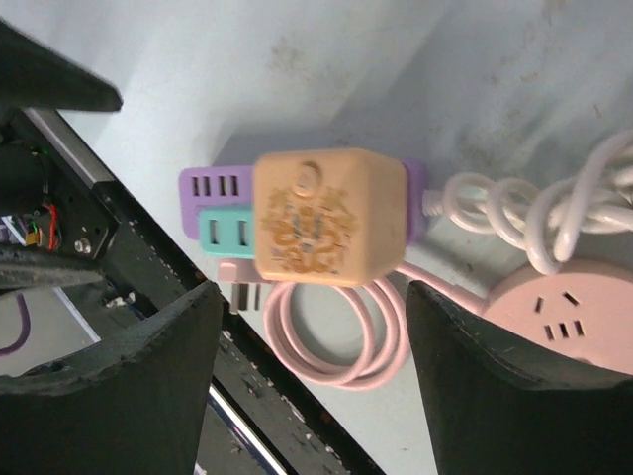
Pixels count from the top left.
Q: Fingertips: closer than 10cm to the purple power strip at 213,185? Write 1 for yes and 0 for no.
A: 0
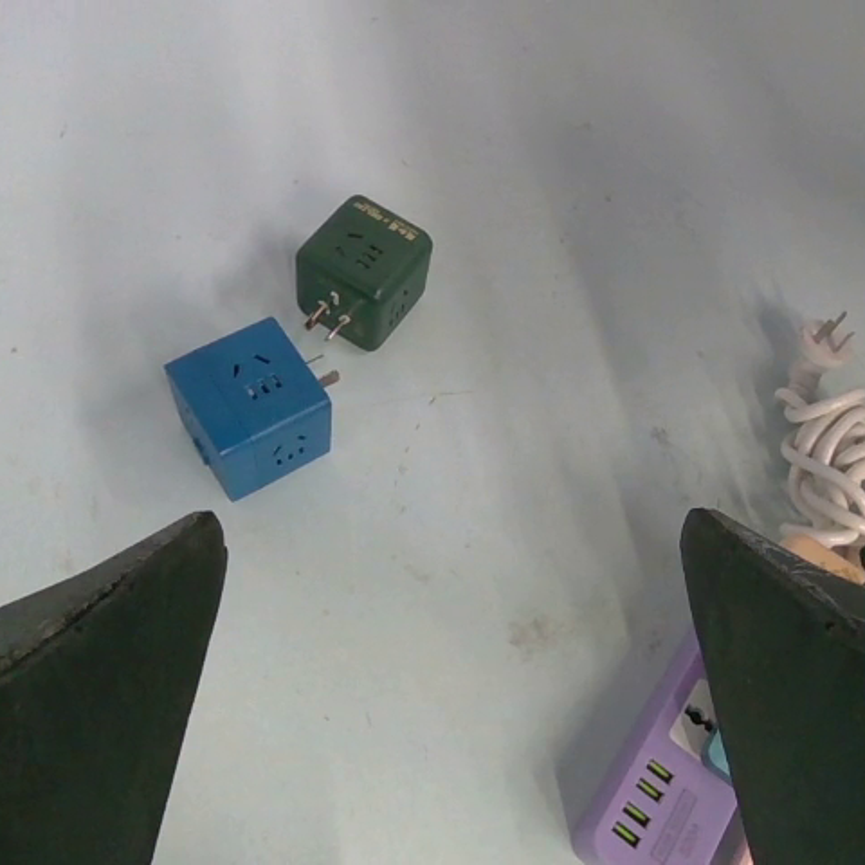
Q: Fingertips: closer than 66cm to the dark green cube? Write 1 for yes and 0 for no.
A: 1
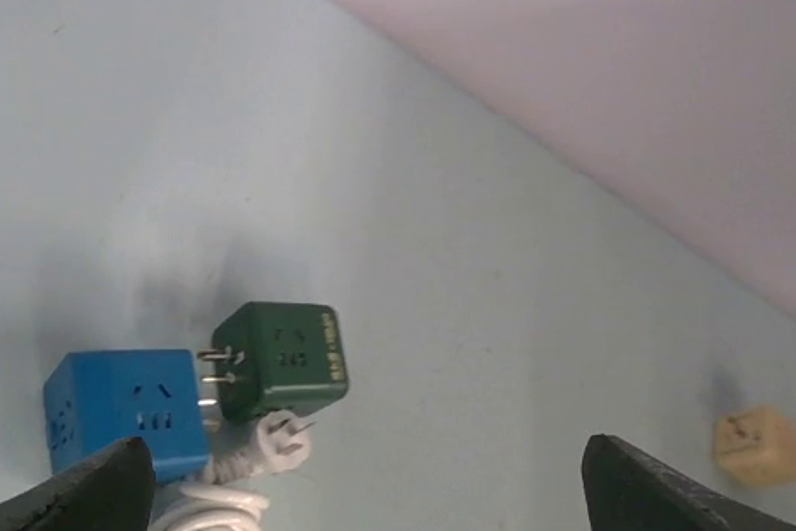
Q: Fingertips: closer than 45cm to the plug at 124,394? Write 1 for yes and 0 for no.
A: 1
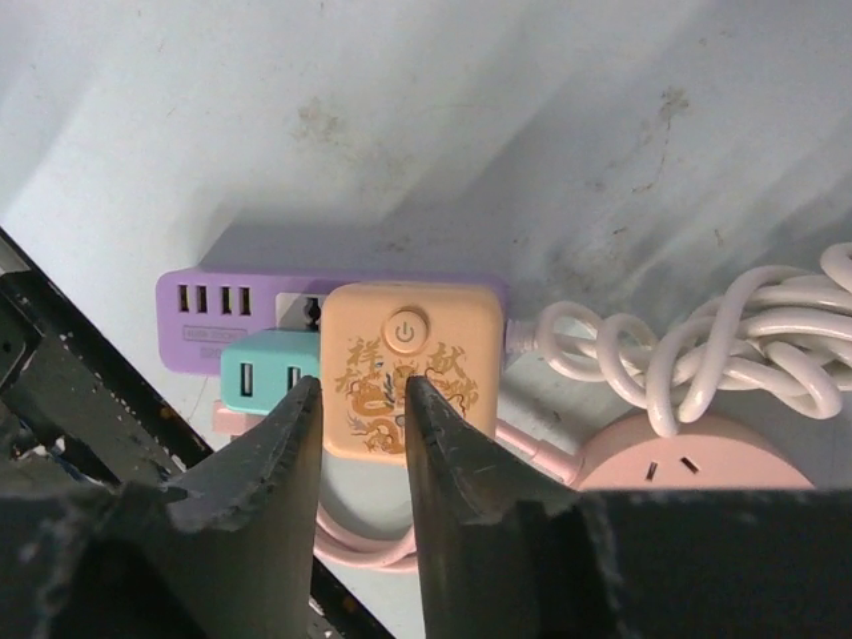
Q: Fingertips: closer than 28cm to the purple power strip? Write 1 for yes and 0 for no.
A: 1
